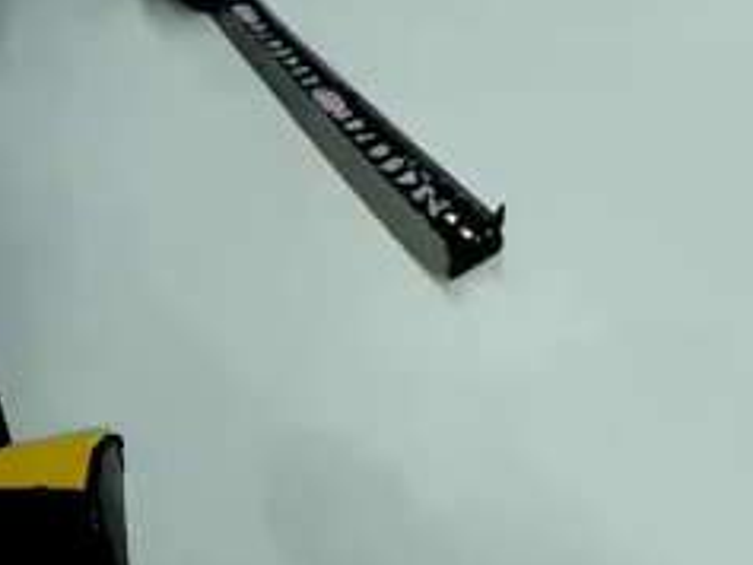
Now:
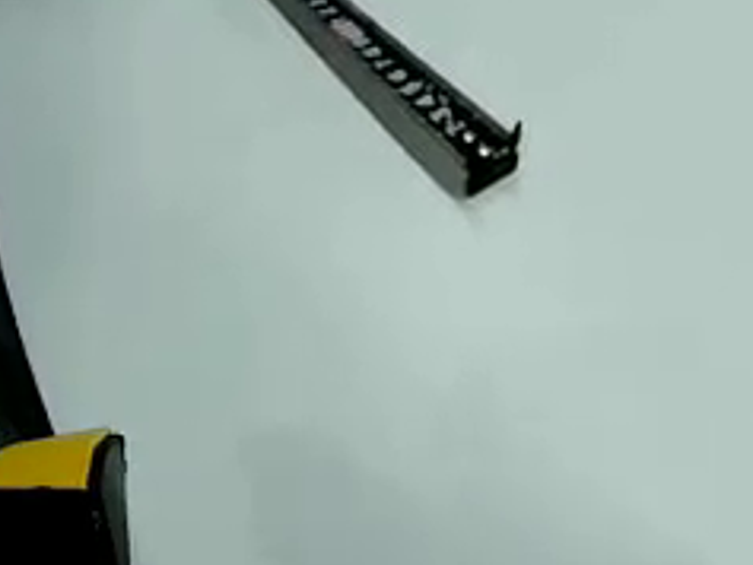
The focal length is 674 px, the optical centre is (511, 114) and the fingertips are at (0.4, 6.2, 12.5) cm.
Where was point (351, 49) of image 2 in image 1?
[332, 121]
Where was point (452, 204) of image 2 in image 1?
[434, 287]
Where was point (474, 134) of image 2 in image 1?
[457, 215]
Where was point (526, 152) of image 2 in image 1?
[508, 233]
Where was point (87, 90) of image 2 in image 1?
[70, 157]
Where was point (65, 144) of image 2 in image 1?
[46, 212]
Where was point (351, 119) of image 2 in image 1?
[332, 195]
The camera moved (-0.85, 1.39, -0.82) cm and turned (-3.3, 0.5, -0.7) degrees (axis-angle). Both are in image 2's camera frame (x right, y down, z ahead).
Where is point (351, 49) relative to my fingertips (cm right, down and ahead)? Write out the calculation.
In image 1: (332, 121)
Lens distortion: too large to triangulate
Depth by eye ≈ 28.9 cm
Right of the camera ≈ -7.0 cm
Down from the camera ≈ -2.9 cm
From the fingertips = (right, down, depth) - fingertips = (-7.0, -2.9, 28.9) - (0.4, 6.2, 12.5) = (-7.4, -9.1, 16.4) cm
Between the fingers? no
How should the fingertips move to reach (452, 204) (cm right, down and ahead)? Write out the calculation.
In image 1: (434, 287)
Lens distortion: too large to triangulate
Depth by eye ≈ 24.2 cm
Right of the camera = (x - centre x) * depth / focal length = (452 - 511) * 24.2 / 674 = -2.1 cm
Down from the camera = (y - centre y) * depth / focal length = (204 - 114) * 24.2 / 674 = 3.2 cm
From the fingertips = (right, down, depth) - fingertips = (-2.1, 3.2, 24.2) - (0.4, 6.2, 12.5) = (-2.5, -3.0, 11.7) cm
Between the fingers? no
